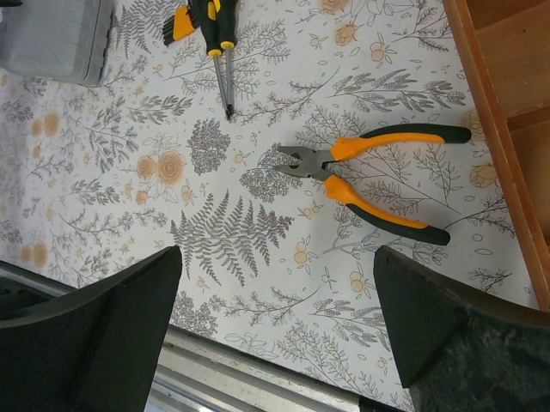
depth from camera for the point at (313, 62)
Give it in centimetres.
32 centimetres.
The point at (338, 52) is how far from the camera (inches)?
12 inches.
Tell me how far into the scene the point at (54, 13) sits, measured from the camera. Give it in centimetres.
43 centimetres.
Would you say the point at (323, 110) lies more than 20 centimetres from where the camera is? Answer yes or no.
Yes.
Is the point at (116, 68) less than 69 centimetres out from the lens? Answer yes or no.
Yes.
